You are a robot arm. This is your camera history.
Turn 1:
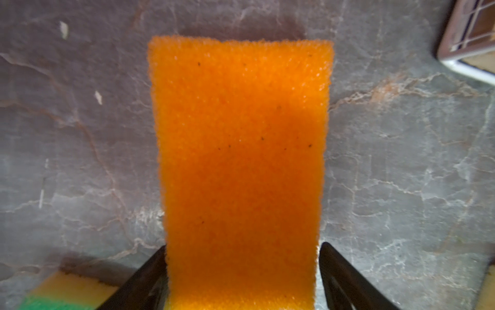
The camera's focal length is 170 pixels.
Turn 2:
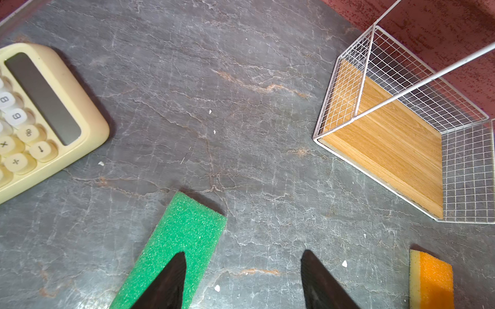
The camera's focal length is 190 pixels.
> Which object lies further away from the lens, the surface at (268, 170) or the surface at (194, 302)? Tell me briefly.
The surface at (268, 170), by depth.
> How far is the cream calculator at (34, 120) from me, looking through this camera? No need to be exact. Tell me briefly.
About 0.18 m from the camera.
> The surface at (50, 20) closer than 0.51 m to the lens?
yes
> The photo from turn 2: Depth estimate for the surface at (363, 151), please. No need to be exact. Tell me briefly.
It's roughly 0.33 m from the lens.
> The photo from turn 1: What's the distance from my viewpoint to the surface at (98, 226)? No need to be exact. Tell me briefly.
0.09 m.
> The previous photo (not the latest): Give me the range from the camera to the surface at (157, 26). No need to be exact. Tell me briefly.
The surface at (157, 26) sits about 0.08 m away.
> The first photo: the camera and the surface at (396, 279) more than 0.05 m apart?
yes
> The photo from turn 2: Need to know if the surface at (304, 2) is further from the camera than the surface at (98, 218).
yes
